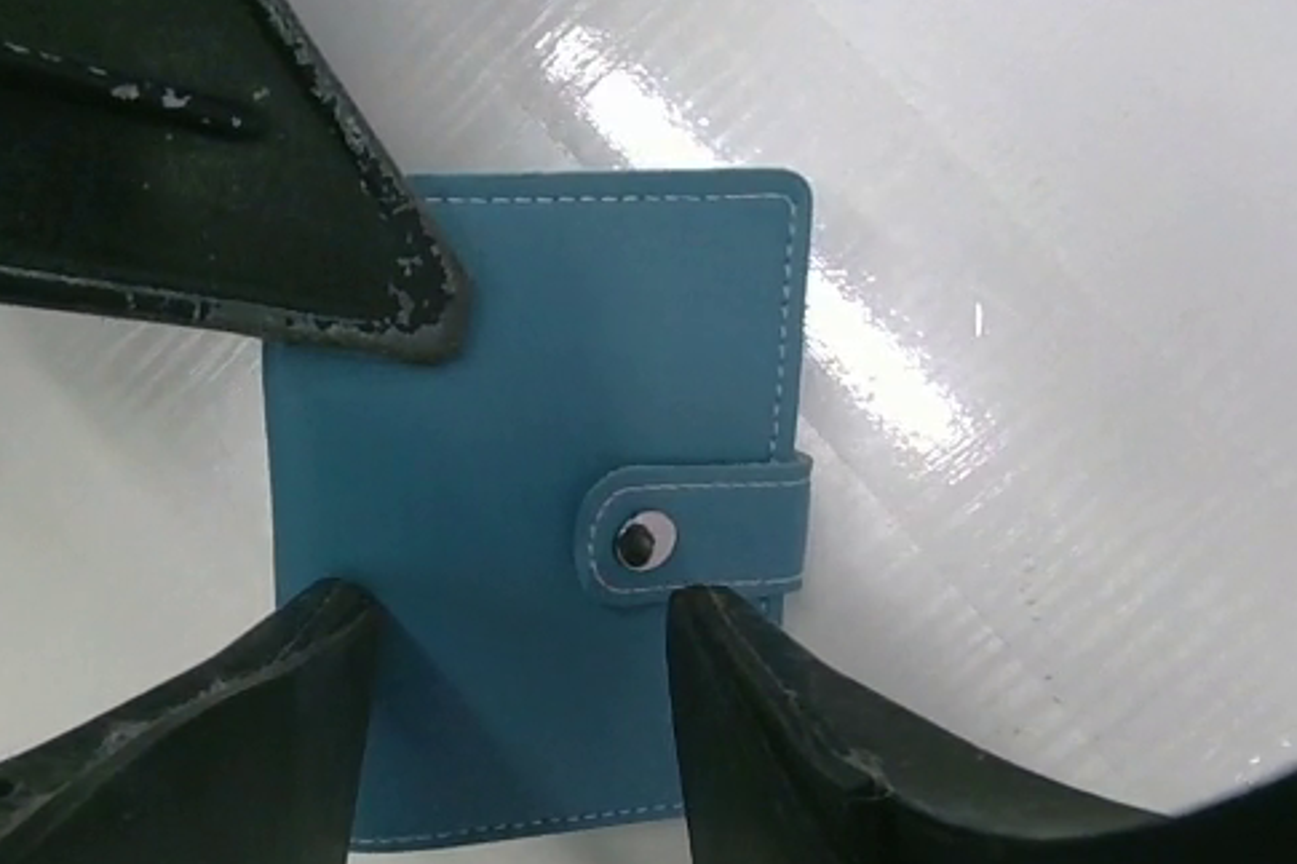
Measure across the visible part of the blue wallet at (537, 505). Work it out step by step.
Physical size ≈ 9.6 cm
Opposite edges: (537, 175), (537, 830)
Apparent size = 830 - 175 = 655 px
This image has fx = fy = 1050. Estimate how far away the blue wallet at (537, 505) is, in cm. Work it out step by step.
Depth = focal length × physical size / apparent size = 1050 × 9.6 / 655 = 15.4 cm
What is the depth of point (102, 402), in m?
0.211
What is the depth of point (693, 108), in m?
0.186
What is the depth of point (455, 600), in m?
0.150
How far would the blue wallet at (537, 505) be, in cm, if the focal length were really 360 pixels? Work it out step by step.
Depth = focal length × physical size / apparent size = 360 × 9.6 / 655 = 5.3 cm
